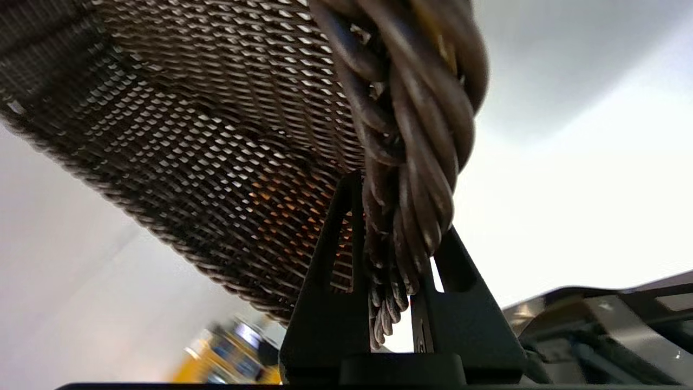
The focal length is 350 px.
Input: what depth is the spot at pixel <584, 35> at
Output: 24.4 centimeters
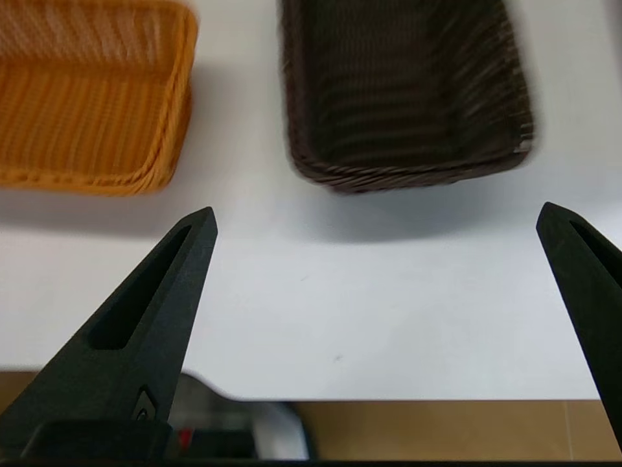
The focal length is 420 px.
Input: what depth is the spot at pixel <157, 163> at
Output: 37.6 centimeters
